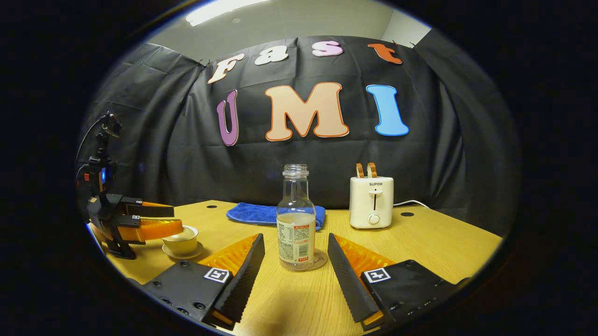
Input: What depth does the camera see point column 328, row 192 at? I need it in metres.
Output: 0.601 m from the camera.
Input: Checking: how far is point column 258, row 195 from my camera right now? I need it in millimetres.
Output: Its depth is about 692 mm.
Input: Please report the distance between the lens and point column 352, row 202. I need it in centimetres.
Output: It's roughly 38.3 cm from the lens.
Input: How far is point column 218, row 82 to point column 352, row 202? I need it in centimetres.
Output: That's roughly 111.7 cm.
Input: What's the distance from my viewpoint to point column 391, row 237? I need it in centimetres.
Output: 27.7 cm.
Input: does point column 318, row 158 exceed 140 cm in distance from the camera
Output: No
